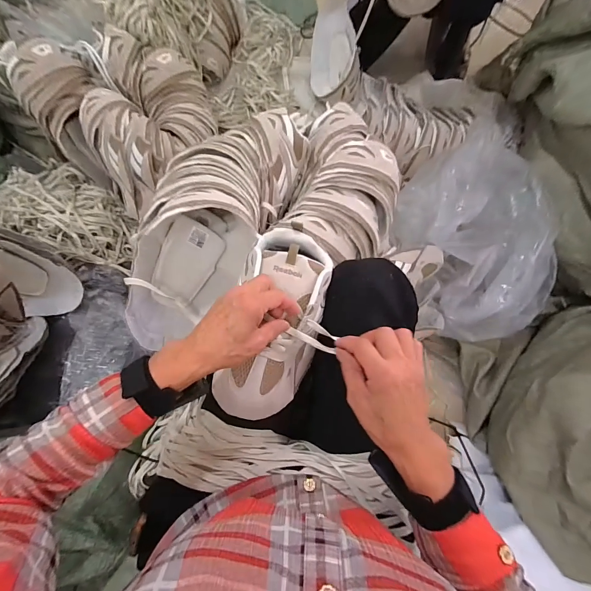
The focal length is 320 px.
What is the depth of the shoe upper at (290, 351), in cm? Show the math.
Edges: (309, 235), (251, 421)
Physical size: about 23.9 cm
Size in the image = sqrt((309 - 251)^2 + (421 - 235)^2) = 195 px
Depth = focal length * physical size / size in the image = 320 * 23.9 / 195 = 39.2 cm
